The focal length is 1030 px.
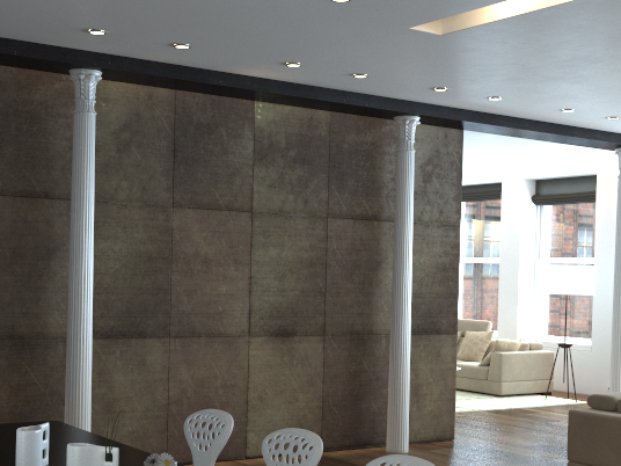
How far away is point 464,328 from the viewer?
14695 mm

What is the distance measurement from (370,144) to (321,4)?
335 cm

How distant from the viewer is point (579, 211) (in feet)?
47.7

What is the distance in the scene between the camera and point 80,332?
7128 mm

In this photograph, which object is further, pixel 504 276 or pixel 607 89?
pixel 504 276

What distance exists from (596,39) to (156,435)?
4.23 meters

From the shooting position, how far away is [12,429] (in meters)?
4.83

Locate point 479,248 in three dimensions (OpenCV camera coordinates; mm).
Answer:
(2639, 250, 16143)

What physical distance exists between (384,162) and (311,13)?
3.30 meters

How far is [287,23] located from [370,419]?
4054 mm

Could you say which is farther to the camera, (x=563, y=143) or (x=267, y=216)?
(x=563, y=143)

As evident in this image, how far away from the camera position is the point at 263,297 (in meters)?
8.37

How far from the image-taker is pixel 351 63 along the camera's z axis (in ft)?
23.9

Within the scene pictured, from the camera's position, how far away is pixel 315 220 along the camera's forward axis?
8.68 metres

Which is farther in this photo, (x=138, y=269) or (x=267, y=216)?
(x=267, y=216)

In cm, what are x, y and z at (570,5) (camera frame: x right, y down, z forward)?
(140, -122, 565)

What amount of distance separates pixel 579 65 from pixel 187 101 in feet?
9.61

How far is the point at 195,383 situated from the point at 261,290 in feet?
3.09

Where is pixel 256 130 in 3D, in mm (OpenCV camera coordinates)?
(-436, -824, 8362)

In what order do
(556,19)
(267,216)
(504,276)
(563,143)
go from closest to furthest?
(556,19) < (267,216) < (563,143) < (504,276)

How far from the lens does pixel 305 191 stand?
8.63m

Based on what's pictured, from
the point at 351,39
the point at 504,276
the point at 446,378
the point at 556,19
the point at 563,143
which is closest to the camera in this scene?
the point at 556,19

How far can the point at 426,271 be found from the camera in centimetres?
939
